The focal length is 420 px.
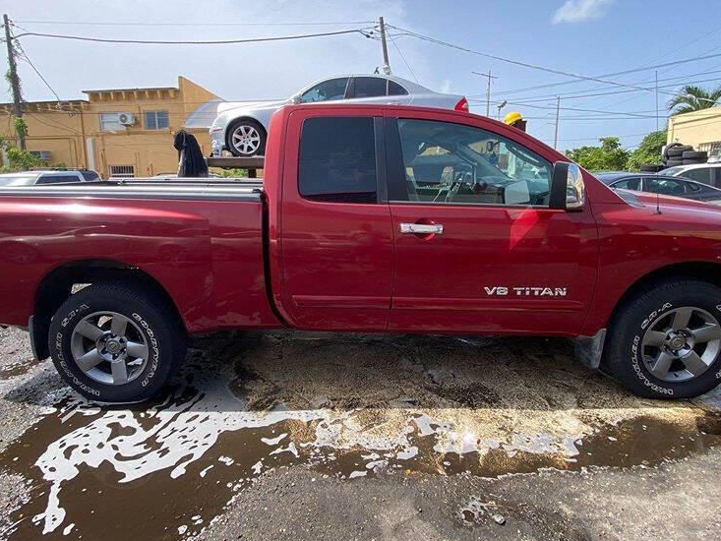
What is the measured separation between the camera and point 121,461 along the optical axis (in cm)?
243

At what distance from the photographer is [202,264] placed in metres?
2.66

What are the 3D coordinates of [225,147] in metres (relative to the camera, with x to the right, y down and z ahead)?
(-1.81, -1.68, 5.46)

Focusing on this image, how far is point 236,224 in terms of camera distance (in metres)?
2.60

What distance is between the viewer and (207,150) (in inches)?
849

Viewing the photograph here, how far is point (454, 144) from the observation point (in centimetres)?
275

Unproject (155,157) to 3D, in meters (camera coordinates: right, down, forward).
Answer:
(-12.87, -7.15, 25.49)

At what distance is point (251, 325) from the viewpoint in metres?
2.87

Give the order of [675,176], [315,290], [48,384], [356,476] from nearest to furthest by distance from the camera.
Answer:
[356,476]
[315,290]
[48,384]
[675,176]

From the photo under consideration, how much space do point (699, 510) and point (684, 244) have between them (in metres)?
1.50

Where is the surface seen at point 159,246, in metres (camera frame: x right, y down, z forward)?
(-1.27, -0.16, 2.61)

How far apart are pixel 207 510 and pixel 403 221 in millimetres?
1849

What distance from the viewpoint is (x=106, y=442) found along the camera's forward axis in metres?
2.59

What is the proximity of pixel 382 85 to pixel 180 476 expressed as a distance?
5.35m

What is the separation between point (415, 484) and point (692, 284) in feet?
7.32

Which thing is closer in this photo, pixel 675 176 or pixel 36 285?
pixel 36 285

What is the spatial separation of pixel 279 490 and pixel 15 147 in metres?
32.8

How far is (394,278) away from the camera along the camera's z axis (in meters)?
2.70

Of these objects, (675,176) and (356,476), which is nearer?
(356,476)

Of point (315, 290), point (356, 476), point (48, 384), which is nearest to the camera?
point (356, 476)

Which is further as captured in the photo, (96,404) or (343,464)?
(96,404)

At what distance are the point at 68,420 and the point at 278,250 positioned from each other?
180 cm

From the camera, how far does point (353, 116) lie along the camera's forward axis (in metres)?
2.69
